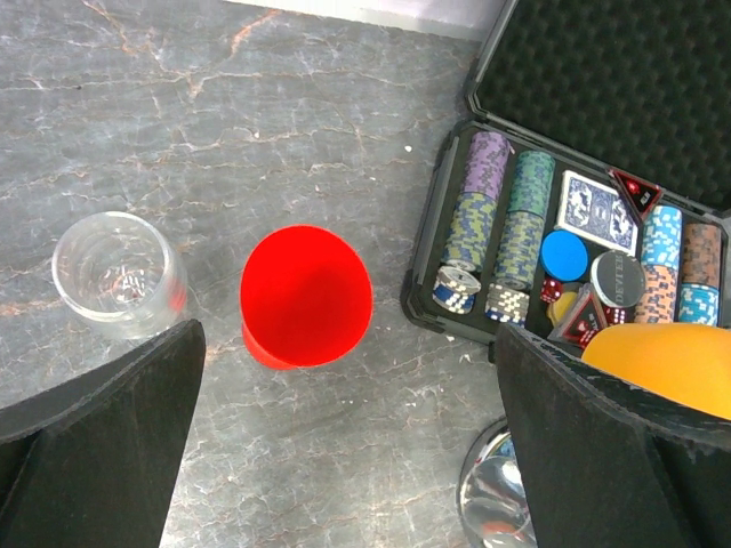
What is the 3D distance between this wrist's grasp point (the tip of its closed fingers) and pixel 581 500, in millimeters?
75

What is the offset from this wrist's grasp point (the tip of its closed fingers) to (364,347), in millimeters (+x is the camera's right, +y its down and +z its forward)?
(3, 50, 316)

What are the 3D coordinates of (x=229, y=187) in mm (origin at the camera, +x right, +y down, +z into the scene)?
(-129, -82, 466)

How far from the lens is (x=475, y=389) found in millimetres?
484

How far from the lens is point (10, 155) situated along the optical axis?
42.3cm

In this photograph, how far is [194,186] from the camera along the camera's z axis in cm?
45.8

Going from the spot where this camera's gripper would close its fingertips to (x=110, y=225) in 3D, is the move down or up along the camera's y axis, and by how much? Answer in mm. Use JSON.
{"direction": "up", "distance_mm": 46}

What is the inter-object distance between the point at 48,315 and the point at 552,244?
0.45 meters

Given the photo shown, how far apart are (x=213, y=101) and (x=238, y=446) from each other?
326mm

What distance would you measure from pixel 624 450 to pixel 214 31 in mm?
538

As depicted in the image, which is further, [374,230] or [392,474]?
[374,230]

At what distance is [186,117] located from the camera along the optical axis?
47.1cm

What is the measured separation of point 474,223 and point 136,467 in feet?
1.27

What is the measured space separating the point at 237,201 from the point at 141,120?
4.63 inches

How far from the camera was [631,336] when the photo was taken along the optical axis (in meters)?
0.30

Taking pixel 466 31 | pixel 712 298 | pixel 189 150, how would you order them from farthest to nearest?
1. pixel 466 31
2. pixel 712 298
3. pixel 189 150

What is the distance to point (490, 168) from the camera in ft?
1.52

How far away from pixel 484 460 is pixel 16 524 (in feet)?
1.44

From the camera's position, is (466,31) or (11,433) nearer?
(11,433)

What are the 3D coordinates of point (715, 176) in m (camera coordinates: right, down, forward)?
(0.381, -0.106, 0.538)

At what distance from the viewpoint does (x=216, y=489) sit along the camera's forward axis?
15.99 inches

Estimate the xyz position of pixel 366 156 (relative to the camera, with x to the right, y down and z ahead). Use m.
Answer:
(0.000, -0.121, 0.510)

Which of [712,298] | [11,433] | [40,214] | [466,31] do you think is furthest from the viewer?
[466,31]

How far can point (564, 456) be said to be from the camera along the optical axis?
101 mm

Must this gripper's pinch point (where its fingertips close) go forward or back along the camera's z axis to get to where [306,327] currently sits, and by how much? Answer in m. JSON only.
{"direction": "forward", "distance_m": 0.147}

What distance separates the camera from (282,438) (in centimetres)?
42.8

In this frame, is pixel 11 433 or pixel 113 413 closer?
pixel 11 433
